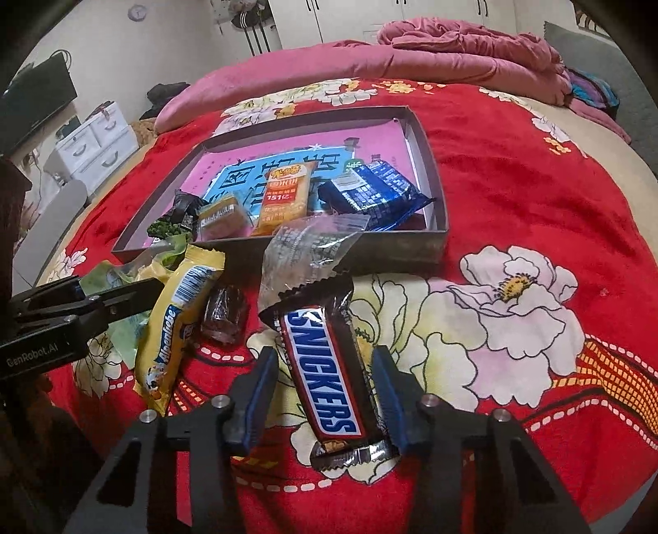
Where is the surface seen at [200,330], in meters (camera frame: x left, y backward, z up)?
(0.080, -0.146, -0.028)

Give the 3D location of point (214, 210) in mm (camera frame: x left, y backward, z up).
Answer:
(90, -183, 62)

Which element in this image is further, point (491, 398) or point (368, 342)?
point (368, 342)

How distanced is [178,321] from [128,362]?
6.2cm

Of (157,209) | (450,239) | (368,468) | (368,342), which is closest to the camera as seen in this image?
(368,468)

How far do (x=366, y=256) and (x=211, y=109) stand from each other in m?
0.718

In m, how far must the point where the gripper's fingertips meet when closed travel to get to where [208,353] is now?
0.077

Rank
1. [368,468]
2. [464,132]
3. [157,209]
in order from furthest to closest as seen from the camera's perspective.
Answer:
1. [157,209]
2. [464,132]
3. [368,468]

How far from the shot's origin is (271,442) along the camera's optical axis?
0.105 m

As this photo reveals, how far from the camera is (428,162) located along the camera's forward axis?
0.176 metres

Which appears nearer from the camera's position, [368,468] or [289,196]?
[368,468]

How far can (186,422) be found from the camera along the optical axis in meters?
0.066

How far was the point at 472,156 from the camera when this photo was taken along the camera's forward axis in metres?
0.188

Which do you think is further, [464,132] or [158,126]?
[158,126]

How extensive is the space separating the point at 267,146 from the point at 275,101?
0.814 feet

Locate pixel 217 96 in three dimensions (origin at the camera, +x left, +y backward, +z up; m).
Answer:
(0.303, -0.505, 0.534)

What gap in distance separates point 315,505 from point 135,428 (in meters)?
0.083

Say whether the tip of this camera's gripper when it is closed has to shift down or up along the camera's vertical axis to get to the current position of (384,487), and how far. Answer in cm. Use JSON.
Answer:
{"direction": "down", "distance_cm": 5.1}

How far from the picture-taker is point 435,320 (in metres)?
0.124

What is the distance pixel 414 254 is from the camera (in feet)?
0.457

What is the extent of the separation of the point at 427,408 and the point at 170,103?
1.086 meters

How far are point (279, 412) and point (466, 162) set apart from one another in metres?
0.252

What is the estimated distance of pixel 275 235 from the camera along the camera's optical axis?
0.124 m

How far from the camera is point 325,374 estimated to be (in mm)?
93

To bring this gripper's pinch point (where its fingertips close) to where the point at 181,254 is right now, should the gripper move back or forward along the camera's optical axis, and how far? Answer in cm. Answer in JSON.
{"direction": "forward", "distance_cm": 2.4}

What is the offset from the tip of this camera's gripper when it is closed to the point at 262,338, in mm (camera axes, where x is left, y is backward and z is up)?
(39, -16, 6)

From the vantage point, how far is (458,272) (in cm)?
14.0
